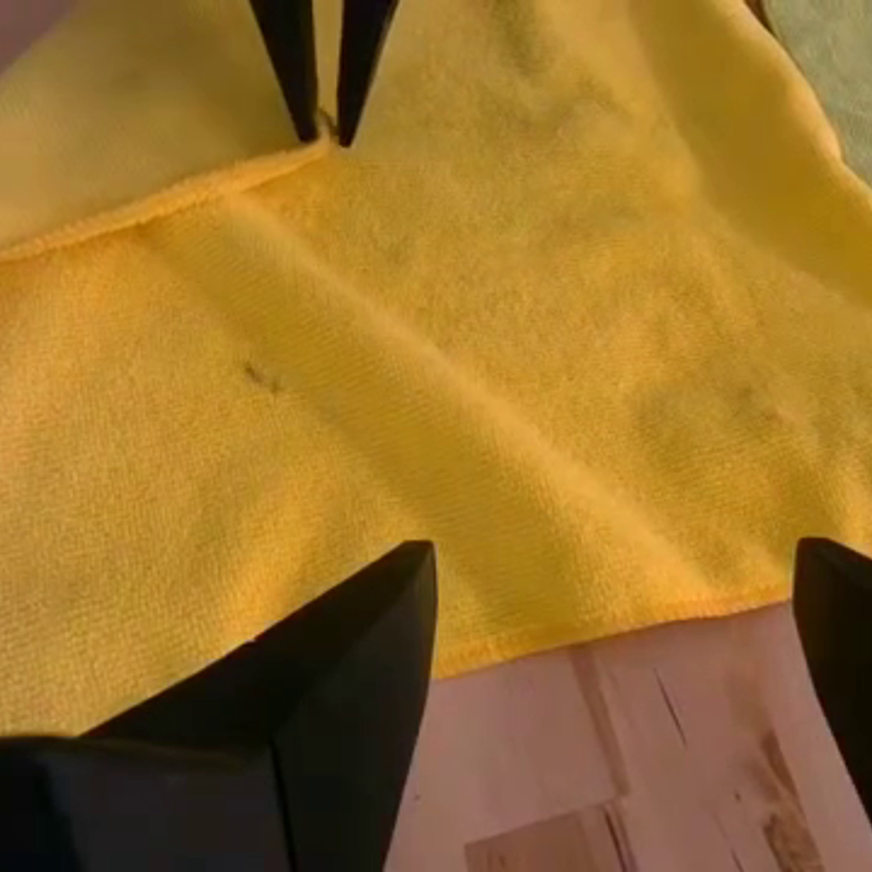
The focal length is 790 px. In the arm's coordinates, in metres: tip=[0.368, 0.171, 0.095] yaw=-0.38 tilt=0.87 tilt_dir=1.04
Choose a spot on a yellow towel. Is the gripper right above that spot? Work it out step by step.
Yellow towel: pixel (560, 335)
Spot straight below the gripper: (509, 707)
Offset right in the image ~ 0.012 m
Offset up in the image ~ 0.115 m
Image right, in the arm's axes = (cos(yaw), sin(yaw)) = (cos(-0.38), sin(-0.38)) = (0.929, -0.371)
Image up, in the arm's axes = (-sin(yaw), cos(yaw)) = (0.371, 0.929)
Move = offset right * image right + offset up * image up = 0.012 * (0.929, -0.371) + 0.115 * (0.371, 0.929) = (0.054, 0.102) m
Goal = tip + move = (0.368, 0.171) + (0.054, 0.102) = (0.422, 0.273) m
Distance to move = sqrt(0.054**2 + 0.102**2) = 0.115 m
Lined up (within 0.02 m)? 0.115 >= 0.02, so no
